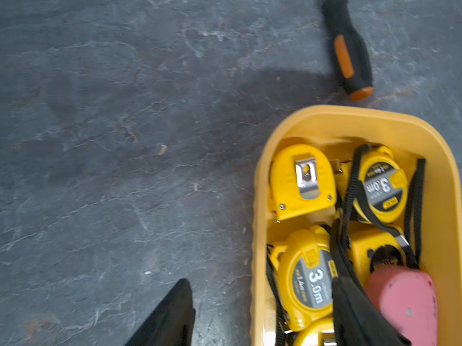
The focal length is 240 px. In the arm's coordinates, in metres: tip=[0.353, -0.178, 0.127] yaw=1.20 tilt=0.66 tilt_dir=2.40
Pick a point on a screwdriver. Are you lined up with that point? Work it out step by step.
Screwdriver: pixel (352, 65)
Where the gripper would land if lowered straight down: (223, 240)
Offset right in the picture ≈ 0.109 m
Offset up in the picture ≈ 0.143 m
Picture right, in the arm's axes = (cos(yaw), sin(yaw)) = (cos(1.20), sin(1.20)) = (0.362, 0.932)
Picture up, in the arm's axes = (-sin(yaw), cos(yaw)) = (-0.932, 0.362)
Move = offset right · picture right + offset up · picture up = 0.109 · (0.362, 0.932) + 0.143 · (-0.932, 0.362) = (-0.094, 0.153) m
Goal = tip + move = (0.353, -0.178) + (-0.094, 0.153) = (0.259, -0.025) m
Distance to move = √((-0.094)² + 0.153²) = 0.180 m
Lined up (within 0.02 m)? 0.180 ≥ 0.02, so no
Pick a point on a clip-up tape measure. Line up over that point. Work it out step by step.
Clip-up tape measure: pixel (301, 257)
Where the gripper would land if lowered straight down: (223, 240)
Offset right in the picture ≈ 0.055 m
Offset up in the picture ≈ -0.009 m
Picture right, in the arm's axes = (cos(yaw), sin(yaw)) = (cos(1.20), sin(1.20)) = (0.362, 0.932)
Picture up, in the arm's axes = (-sin(yaw), cos(yaw)) = (-0.932, 0.362)
Move = offset right · picture right + offset up · picture up = 0.055 · (0.362, 0.932) + (-0.009) · (-0.932, 0.362) = (0.028, 0.048) m
Goal = tip + move = (0.353, -0.178) + (0.028, 0.048) = (0.381, -0.130) m
Distance to move = √(0.028² + 0.048²) = 0.056 m
Lined up already (within 0.02 m)? 0.056 ≥ 0.02, so no
